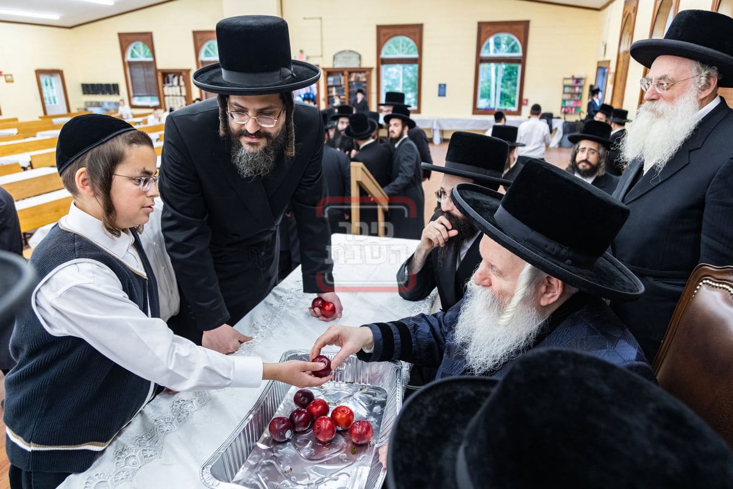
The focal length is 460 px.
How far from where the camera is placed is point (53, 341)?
1257mm

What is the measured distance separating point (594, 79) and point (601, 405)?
54.2 feet

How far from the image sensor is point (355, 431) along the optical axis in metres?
1.30

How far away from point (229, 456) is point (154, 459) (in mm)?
216

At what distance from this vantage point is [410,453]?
688 millimetres

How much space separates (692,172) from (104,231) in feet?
7.65

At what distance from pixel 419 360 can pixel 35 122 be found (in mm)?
12895

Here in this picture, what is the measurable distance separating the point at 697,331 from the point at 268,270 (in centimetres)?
186

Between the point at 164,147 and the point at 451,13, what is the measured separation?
15587mm

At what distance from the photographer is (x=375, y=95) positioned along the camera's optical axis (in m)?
16.4

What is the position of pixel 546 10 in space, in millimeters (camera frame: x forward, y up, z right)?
(14734, 7495, 5756)

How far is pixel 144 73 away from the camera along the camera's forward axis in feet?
59.8

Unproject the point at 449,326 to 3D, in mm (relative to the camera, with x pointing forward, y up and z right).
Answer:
(1757, -313, 318)

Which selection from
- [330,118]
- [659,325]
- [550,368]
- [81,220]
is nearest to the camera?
[550,368]

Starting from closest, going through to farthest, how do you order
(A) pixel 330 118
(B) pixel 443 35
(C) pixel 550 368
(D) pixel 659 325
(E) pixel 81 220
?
(C) pixel 550 368 → (E) pixel 81 220 → (D) pixel 659 325 → (A) pixel 330 118 → (B) pixel 443 35

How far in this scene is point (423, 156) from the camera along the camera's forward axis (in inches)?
238

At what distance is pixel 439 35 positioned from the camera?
15539 millimetres

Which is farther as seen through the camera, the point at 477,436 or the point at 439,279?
the point at 439,279

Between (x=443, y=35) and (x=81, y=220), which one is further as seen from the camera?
(x=443, y=35)

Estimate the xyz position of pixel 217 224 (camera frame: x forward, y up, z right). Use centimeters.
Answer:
(210, 9, -68)

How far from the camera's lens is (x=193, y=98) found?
1777 cm

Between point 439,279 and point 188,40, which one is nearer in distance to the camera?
point 439,279

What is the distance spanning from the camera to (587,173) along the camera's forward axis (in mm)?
3986
